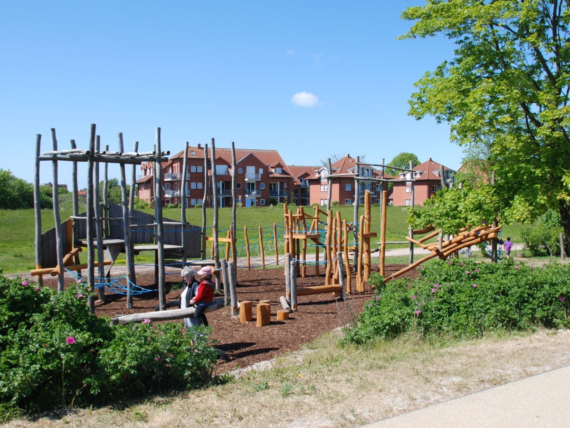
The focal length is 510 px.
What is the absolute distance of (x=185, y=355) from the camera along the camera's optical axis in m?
5.87

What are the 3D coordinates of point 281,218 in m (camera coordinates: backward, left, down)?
(-45.56, 0.28, 0.36)

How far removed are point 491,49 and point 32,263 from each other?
19.4 meters

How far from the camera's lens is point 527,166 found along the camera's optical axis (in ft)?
38.0

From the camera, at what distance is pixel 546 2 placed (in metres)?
12.4

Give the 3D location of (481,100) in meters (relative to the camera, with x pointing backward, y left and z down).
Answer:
(-11.38, -4.39, -2.52)

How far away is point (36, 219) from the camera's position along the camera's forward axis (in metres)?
10.9

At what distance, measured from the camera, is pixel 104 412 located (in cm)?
511

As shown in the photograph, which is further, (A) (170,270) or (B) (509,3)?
(A) (170,270)

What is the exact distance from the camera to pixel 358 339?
759cm

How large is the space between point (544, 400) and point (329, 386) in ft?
7.08

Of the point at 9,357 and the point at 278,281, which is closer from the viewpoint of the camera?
the point at 9,357

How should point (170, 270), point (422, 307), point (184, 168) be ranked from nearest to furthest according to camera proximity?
point (422, 307) → point (184, 168) → point (170, 270)

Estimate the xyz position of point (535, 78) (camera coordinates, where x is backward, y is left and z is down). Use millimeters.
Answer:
(-12500, -6119, -3318)

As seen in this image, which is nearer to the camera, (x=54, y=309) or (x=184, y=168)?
(x=54, y=309)

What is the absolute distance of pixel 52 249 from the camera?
1212 cm

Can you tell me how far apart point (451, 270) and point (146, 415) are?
19.0ft

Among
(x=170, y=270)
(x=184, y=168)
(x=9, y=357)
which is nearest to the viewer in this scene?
(x=9, y=357)

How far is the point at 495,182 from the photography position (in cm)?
1302

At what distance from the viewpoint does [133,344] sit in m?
5.68

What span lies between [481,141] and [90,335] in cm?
1061

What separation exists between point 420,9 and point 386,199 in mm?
5039

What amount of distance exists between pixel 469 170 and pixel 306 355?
144ft
